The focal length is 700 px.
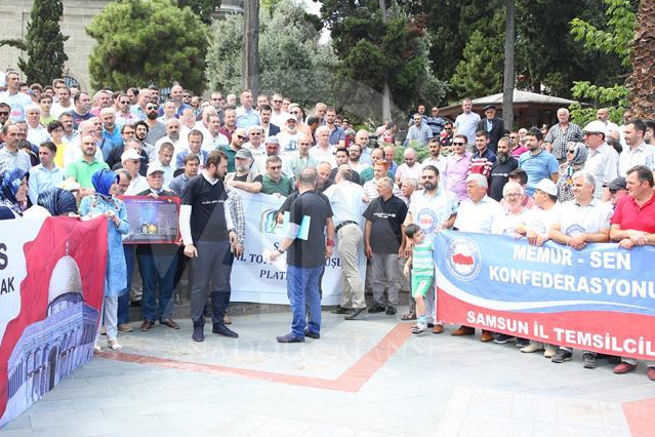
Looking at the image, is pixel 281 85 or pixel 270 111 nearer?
pixel 270 111

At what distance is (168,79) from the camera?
112 ft

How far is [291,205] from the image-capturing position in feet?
27.7

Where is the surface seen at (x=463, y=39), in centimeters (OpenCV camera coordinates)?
(648, -852, 3370)

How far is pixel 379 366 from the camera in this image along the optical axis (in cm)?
718

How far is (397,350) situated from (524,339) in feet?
5.36

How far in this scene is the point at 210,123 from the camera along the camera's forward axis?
1114cm

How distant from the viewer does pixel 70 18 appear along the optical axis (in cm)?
4729

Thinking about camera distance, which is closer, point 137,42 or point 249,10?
point 249,10

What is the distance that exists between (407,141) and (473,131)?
1.80 m

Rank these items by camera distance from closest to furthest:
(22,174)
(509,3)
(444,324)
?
(22,174), (444,324), (509,3)

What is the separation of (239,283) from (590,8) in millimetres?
24646

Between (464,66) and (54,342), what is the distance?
29.6m

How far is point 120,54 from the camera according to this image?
33.3m

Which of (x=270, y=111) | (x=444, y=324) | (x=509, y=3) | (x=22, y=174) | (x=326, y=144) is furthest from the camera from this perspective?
(x=509, y=3)

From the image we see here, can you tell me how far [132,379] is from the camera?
651 cm

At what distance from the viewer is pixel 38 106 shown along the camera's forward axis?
11.4 meters

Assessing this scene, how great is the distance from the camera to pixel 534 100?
2743 centimetres

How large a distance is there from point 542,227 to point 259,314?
4140 millimetres

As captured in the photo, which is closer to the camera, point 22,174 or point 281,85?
point 22,174

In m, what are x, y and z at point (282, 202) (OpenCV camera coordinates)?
(-0.63, -0.22, 9.71)

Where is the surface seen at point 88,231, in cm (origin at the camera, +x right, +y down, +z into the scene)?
(-237, 13, 685)

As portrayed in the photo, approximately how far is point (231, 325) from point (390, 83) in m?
22.5
